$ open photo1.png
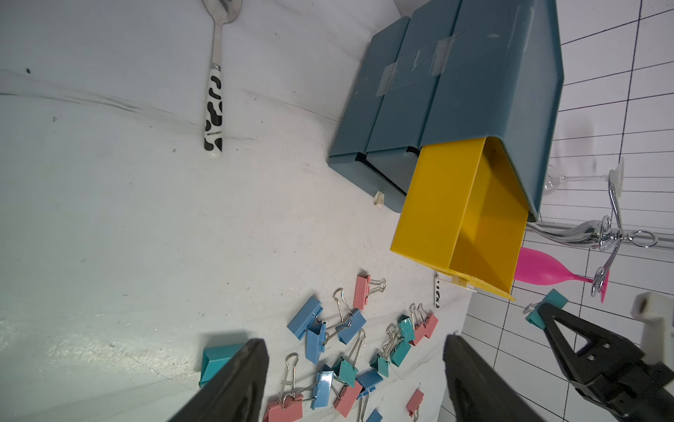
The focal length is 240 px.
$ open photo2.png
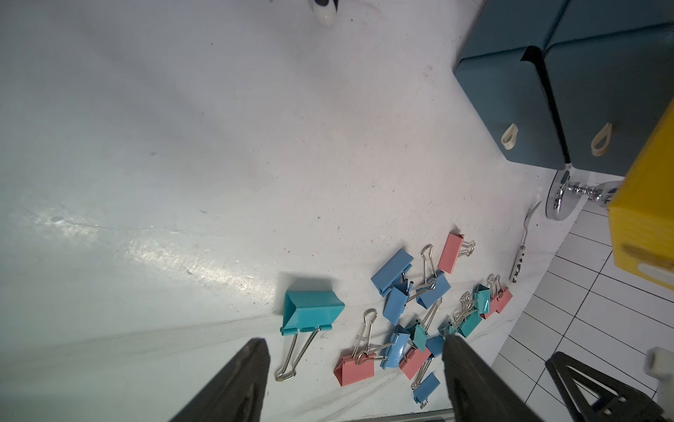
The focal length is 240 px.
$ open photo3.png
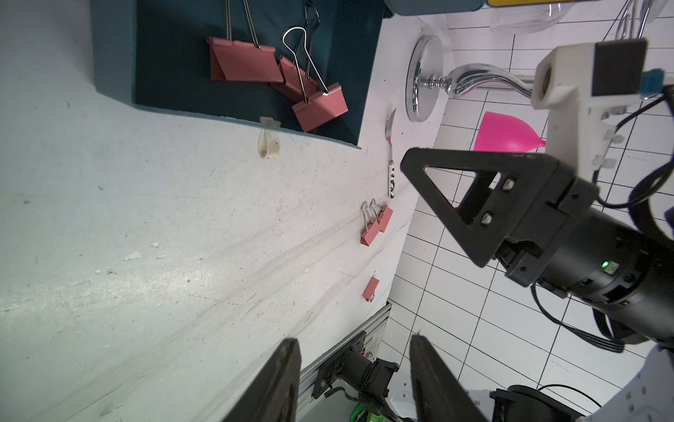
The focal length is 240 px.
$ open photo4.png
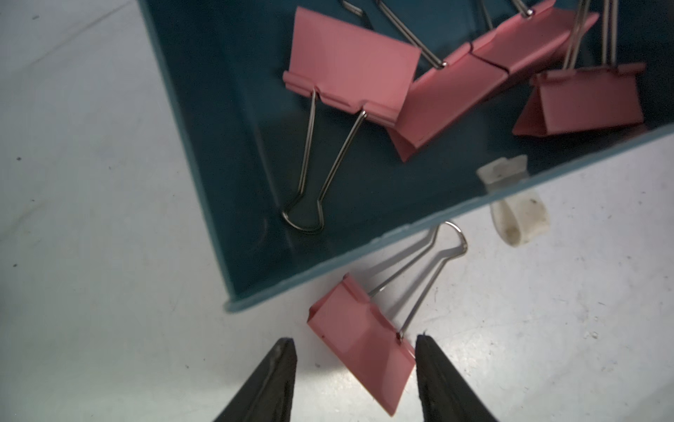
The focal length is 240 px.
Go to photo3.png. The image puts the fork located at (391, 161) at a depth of 48 cm.
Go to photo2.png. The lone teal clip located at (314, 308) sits 12 cm from the gripper's fingertips.
